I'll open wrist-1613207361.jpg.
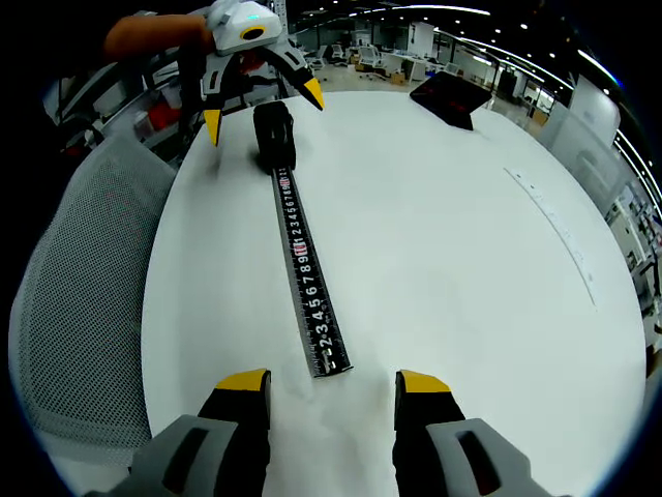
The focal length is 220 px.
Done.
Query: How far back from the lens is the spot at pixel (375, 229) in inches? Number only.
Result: 8
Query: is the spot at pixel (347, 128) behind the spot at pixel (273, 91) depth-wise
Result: No
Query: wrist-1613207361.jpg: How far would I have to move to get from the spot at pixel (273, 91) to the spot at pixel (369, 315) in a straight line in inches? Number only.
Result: 47
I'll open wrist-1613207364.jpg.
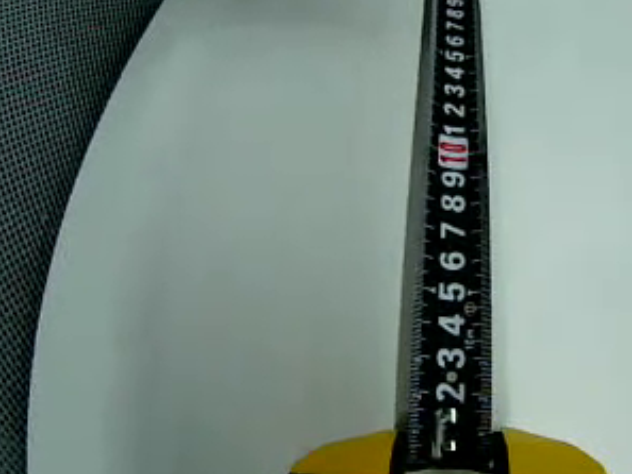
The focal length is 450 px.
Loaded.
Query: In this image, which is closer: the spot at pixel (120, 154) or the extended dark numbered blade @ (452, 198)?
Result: extended dark numbered blade @ (452, 198)
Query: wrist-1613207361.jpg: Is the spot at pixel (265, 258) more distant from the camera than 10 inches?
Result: No
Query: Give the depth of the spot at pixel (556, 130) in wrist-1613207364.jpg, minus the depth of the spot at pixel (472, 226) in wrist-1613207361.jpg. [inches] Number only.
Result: -2
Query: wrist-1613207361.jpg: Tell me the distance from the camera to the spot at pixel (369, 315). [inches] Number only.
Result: 6
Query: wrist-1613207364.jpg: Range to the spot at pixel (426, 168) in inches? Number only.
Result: 6
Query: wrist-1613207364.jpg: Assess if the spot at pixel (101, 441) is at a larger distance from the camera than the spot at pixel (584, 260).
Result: Yes
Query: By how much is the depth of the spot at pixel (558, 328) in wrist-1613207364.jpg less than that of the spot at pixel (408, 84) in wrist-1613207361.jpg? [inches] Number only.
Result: 106
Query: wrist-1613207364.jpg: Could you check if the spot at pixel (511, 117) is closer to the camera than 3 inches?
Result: No
